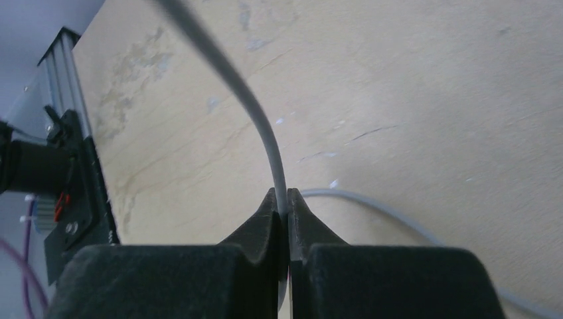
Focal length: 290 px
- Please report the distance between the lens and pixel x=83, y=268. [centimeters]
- Roughly 3.3 centimeters from the viewpoint.
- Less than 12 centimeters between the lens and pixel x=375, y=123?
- no
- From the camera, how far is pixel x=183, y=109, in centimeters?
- About 30.5 centimeters.
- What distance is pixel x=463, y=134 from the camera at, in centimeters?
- It's about 16.9 centimeters away.
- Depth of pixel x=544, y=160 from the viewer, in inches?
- Its depth is about 5.8 inches.
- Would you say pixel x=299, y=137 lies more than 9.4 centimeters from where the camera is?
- yes
